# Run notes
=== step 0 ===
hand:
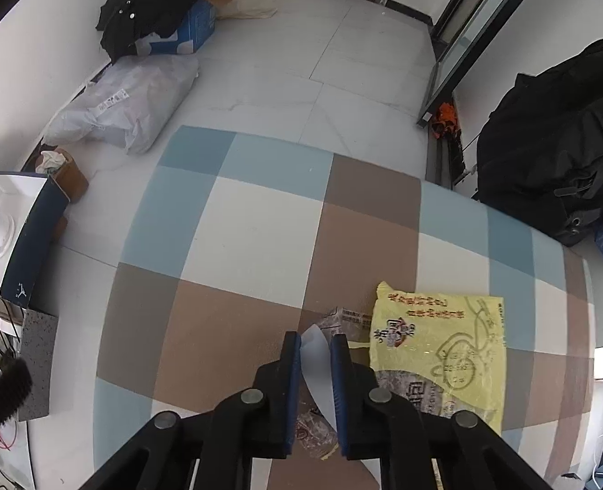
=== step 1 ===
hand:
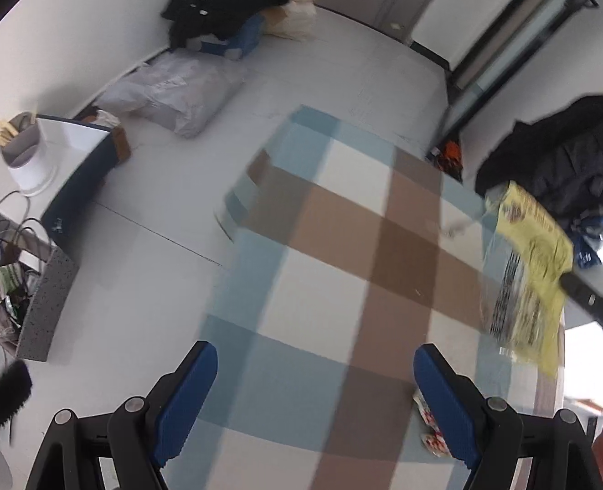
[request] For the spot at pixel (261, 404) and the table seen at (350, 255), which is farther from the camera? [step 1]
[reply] the table seen at (350, 255)
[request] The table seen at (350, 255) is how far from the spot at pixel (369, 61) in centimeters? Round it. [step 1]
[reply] 158cm
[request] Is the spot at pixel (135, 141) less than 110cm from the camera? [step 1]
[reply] yes
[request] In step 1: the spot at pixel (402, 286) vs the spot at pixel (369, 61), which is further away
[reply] the spot at pixel (369, 61)
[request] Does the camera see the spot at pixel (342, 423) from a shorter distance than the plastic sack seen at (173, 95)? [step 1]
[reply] yes
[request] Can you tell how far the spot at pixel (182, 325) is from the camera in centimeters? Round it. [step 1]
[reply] 55cm
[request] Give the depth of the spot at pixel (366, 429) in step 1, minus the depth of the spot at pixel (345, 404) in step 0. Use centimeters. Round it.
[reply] 9cm
